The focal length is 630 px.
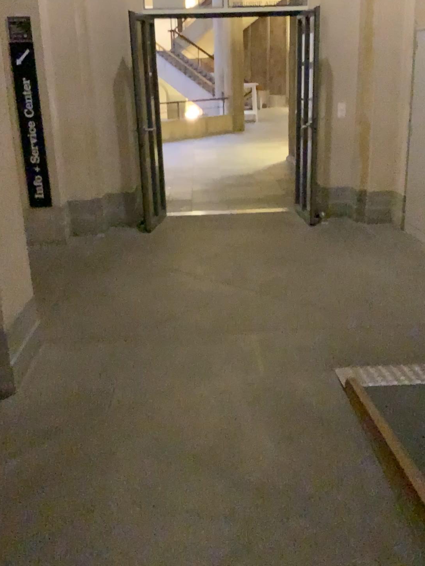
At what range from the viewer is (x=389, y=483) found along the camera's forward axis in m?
2.40

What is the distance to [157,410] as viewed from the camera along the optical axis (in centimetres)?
308

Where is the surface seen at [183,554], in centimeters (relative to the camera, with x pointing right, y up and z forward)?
(-10, -92, 217)

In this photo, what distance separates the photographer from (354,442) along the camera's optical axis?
275 centimetres

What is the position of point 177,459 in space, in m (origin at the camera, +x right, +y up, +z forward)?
(-0.14, -0.74, 2.68)

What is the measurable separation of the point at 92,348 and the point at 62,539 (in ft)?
5.30

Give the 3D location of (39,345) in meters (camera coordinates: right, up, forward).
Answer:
(-1.04, -0.37, 3.82)

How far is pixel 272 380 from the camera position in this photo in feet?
10.9

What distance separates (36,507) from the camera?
243 centimetres

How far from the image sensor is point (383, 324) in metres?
3.92

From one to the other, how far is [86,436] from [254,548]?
102cm

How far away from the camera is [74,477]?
8.51ft

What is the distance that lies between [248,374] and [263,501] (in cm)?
104

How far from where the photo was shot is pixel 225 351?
12.1 feet

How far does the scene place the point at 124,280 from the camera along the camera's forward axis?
194 inches
